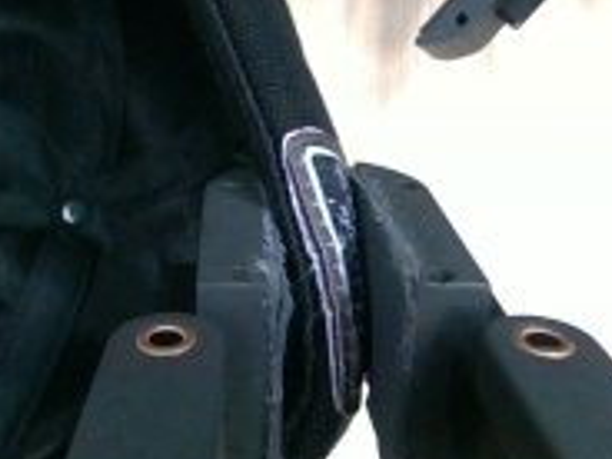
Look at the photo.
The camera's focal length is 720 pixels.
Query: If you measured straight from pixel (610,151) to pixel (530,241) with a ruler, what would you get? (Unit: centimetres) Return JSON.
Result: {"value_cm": 4.2}
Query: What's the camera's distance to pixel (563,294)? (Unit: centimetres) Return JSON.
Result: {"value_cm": 21.2}
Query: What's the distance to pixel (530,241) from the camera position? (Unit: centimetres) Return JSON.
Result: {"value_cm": 21.6}
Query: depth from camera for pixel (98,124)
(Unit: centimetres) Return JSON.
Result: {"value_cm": 19.0}
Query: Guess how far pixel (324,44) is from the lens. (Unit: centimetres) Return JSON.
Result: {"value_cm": 22.6}
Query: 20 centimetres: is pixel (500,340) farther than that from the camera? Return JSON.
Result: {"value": false}
